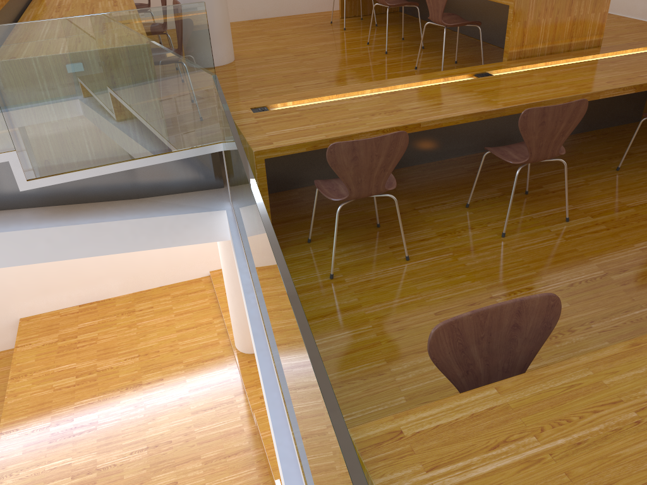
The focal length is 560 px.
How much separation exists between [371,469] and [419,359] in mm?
1142

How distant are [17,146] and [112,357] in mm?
4375

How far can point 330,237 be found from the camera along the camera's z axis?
10.1 ft

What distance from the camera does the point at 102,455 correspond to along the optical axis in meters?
5.53

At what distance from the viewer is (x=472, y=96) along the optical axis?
10.2ft

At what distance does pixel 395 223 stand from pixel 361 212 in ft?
0.78

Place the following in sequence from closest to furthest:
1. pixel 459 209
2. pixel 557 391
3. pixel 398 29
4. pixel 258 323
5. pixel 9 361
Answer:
1. pixel 557 391
2. pixel 258 323
3. pixel 459 209
4. pixel 398 29
5. pixel 9 361

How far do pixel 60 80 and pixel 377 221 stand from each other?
70.3 inches

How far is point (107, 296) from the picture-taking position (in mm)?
7704

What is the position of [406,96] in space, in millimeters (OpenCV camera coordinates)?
(467, -818, 3147)

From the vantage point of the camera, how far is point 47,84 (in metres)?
2.80

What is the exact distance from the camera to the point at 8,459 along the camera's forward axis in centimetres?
554

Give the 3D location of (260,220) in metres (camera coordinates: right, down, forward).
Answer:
(-0.19, -0.07, 1.74)

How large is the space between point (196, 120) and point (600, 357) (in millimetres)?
2494

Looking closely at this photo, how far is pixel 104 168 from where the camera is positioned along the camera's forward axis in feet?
10.2

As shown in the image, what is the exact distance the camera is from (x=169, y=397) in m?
6.13

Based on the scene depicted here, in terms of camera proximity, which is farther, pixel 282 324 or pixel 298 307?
pixel 282 324

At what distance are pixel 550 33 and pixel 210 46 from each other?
2.24 metres

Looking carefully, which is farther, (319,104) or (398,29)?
(398,29)

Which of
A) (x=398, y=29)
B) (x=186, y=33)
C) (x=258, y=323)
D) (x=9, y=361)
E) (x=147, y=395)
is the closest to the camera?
(x=258, y=323)

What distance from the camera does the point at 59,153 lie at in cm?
298

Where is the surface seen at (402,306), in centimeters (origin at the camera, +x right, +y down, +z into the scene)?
(36, 29, 253)
